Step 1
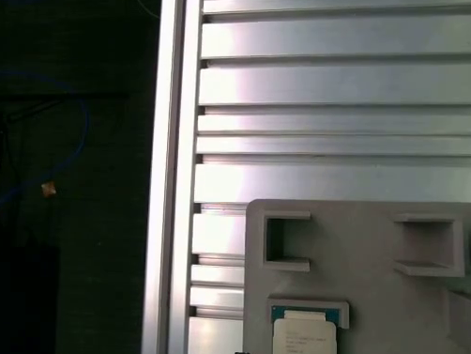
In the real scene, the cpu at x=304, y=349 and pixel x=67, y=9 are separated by 1.439 m, point to point.
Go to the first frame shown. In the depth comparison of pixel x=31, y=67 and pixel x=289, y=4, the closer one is pixel x=289, y=4.
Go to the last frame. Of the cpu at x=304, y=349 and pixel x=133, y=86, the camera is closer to the cpu at x=304, y=349.
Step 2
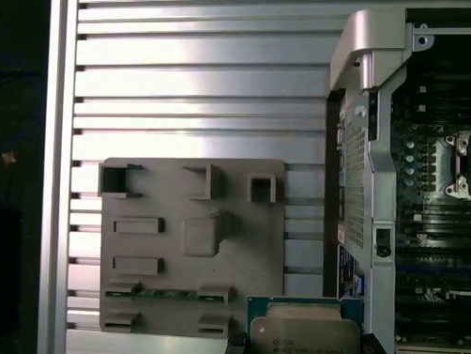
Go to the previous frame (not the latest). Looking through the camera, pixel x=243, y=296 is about 0.284 m away.
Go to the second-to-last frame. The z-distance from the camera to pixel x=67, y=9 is 1.331 m.
